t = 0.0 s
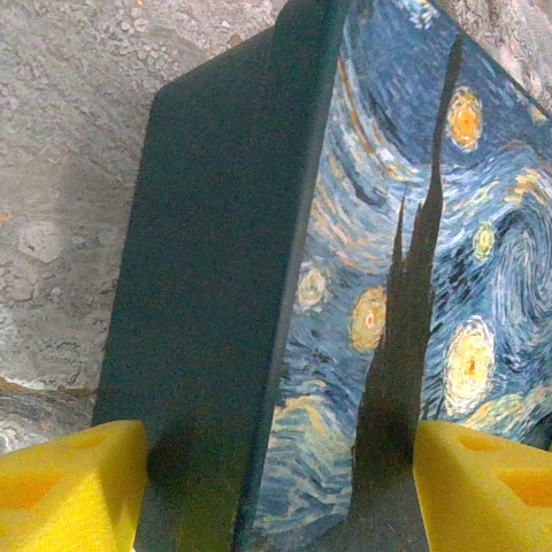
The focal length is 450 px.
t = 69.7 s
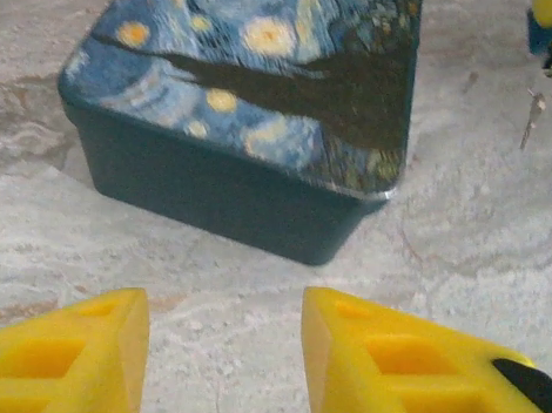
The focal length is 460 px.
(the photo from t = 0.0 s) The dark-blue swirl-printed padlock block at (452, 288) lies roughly 5 centimeters from the fingertips.
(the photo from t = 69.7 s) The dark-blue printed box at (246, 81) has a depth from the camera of 18 centimeters.
